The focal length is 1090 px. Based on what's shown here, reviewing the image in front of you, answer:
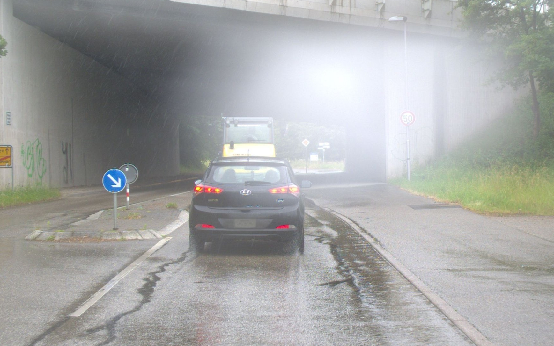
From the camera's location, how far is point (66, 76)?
153ft

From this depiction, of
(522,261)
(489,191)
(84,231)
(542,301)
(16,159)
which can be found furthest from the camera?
(16,159)

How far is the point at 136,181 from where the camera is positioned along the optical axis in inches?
758

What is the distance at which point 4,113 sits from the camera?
38.2 metres

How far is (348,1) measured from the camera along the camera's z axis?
1770 inches

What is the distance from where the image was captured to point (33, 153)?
4090cm

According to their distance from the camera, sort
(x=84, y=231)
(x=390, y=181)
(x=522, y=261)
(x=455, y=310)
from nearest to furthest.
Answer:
(x=455, y=310) → (x=522, y=261) → (x=84, y=231) → (x=390, y=181)

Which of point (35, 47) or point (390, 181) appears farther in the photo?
point (390, 181)

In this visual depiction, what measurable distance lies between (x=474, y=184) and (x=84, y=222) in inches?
733

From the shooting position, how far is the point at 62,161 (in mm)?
45554

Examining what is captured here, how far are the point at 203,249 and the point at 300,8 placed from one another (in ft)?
95.6

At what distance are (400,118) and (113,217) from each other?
29490mm

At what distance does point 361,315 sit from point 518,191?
18766mm

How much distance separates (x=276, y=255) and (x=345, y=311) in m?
5.42

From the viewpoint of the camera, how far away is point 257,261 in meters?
15.5

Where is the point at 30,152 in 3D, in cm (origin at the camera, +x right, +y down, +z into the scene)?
(-786, -65, 3476)

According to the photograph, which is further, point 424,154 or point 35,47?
point 424,154

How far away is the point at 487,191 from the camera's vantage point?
103ft

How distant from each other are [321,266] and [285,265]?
2.94 feet

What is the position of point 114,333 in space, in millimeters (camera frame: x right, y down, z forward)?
(-2835, 2781, 19030)

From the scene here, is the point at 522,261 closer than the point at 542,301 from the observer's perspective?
No

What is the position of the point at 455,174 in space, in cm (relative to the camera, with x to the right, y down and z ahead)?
(639, 5, 3921)

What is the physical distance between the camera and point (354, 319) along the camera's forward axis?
9977mm
